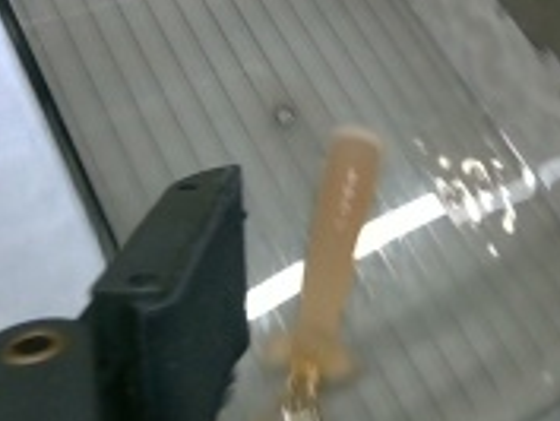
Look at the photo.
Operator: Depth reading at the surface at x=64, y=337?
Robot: 7.2 cm
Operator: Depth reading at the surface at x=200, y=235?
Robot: 8.4 cm
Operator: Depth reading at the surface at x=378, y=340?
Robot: 21.9 cm
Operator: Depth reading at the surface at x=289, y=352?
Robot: 21.2 cm
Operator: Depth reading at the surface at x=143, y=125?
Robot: 24.2 cm
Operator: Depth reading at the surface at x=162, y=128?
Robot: 24.2 cm
